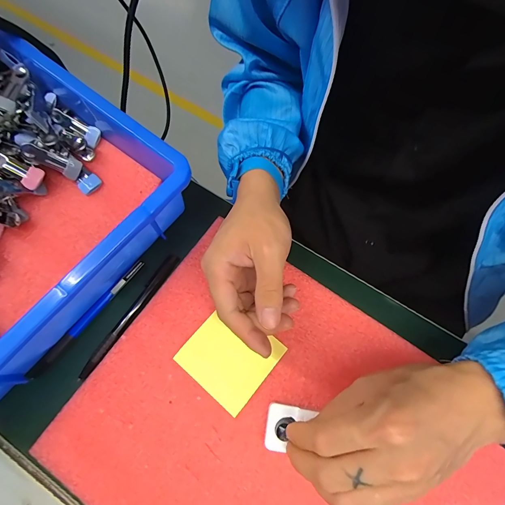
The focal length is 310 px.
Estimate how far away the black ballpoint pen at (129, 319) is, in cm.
30.4
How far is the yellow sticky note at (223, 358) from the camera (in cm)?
28.8
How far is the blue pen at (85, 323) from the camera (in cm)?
30.0
